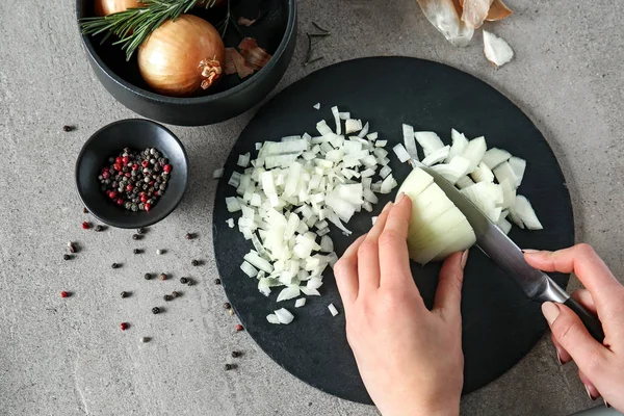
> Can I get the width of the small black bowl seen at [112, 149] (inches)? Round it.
4 inches.
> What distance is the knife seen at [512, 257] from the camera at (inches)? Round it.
29 inches.
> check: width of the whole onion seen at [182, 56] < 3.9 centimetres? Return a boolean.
False
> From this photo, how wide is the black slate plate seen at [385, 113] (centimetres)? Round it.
29 centimetres.
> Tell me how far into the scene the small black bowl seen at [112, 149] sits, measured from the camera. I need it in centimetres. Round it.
79 centimetres.
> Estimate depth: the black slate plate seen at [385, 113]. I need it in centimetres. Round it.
81 centimetres.
